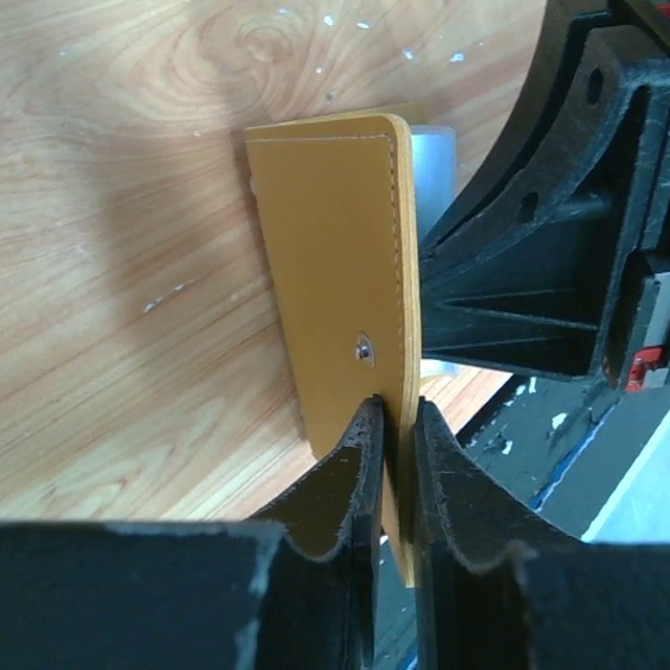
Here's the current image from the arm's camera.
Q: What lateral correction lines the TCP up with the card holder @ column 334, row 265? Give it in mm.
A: That's 16 millimeters left.
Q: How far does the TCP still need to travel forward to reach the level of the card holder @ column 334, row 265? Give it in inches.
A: The card holder @ column 334, row 265 is 0.9 inches ahead.
